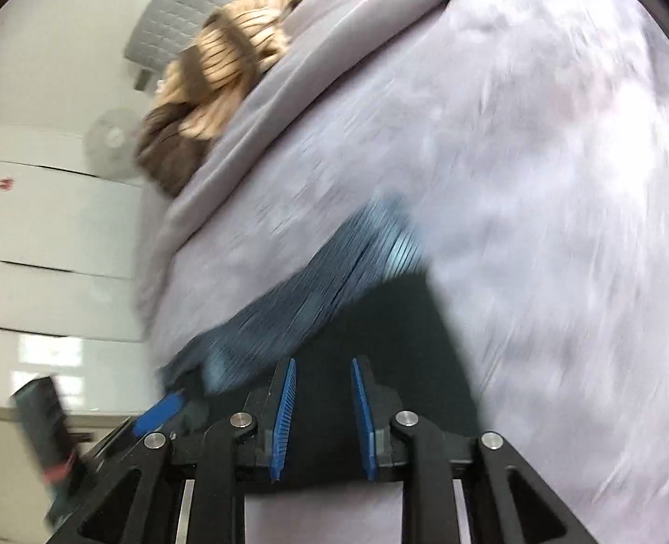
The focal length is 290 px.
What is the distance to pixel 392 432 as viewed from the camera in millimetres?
73

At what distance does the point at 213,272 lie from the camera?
366 millimetres

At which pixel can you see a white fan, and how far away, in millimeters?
[111, 144], 1218 millimeters

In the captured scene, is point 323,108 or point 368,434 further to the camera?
point 323,108

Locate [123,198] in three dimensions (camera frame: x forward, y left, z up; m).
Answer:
(1.349, 1.256, 0.467)

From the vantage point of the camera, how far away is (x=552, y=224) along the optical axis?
0.13 m

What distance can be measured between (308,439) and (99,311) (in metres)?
1.45

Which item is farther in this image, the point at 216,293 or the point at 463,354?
the point at 216,293

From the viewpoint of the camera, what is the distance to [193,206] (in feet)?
1.32

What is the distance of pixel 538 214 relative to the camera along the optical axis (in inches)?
5.31

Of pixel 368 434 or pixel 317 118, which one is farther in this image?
pixel 317 118

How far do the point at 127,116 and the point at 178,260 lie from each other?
1540mm

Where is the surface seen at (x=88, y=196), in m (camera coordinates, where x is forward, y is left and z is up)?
(1.165, 1.396, 0.467)

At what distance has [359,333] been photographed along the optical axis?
198 mm

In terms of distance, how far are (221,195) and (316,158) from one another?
19.3 cm

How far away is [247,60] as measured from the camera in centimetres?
34.9

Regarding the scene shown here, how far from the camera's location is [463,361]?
0.488 feet

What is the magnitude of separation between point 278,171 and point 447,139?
18.8 centimetres
